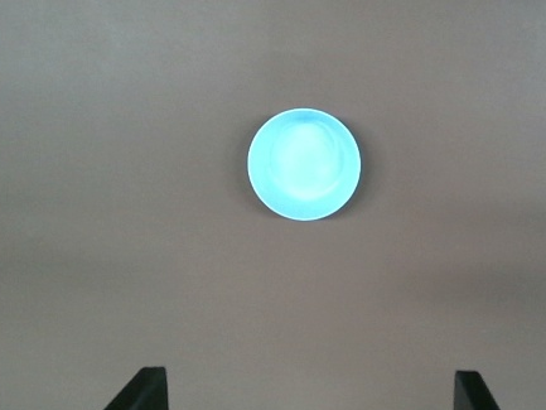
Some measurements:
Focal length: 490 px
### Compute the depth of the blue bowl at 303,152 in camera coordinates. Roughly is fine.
555 millimetres

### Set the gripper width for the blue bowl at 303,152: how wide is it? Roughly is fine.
119 millimetres

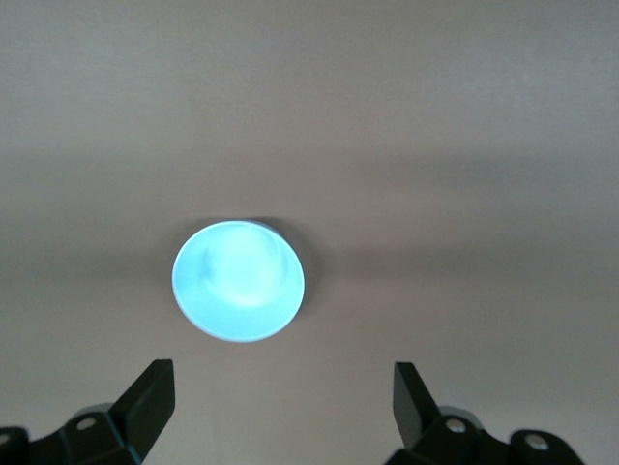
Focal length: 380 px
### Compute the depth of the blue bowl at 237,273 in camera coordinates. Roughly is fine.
382 millimetres

